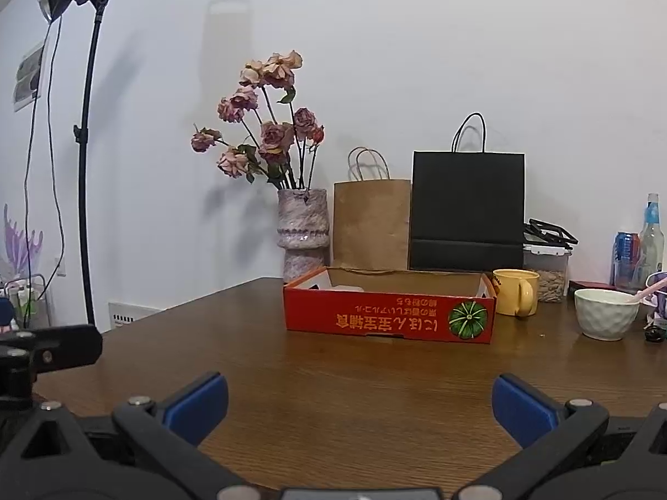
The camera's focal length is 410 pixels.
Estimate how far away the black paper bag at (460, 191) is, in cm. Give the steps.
Real size: about 25.2 cm
Edges: (411, 191), (524, 193)
Size in the image = sqrt((524 - 411)^2 + (193 - 191)^2) = 113 px
Depth = focal length * real size / size in the image = 410 * 25.2 / 113 = 91.4 cm
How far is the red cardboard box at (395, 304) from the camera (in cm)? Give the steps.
Real size: about 32.4 cm
Edges: (284, 300), (494, 308)
Size in the image = sqrt((494 - 284)^2 + (308 - 300)^2) = 210 px
Depth = focal length * real size / size in the image = 410 * 32.4 / 210 = 63.3 cm
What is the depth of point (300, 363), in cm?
51.9
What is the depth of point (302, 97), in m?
1.055
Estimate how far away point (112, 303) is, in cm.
141.8
